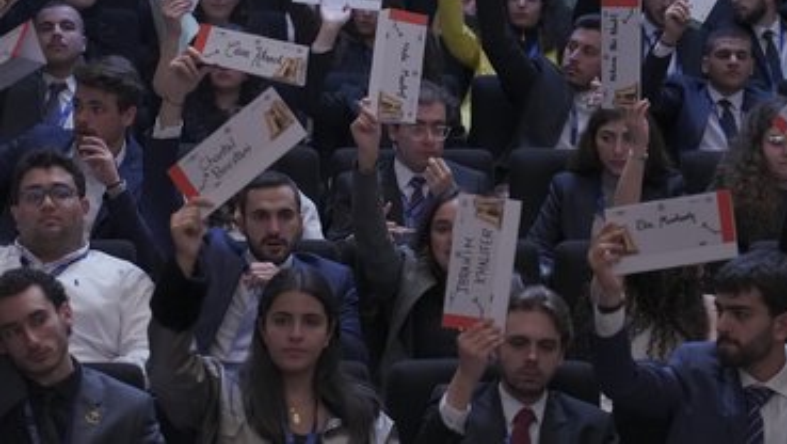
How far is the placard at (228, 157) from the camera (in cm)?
610.0
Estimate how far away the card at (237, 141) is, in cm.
610.0
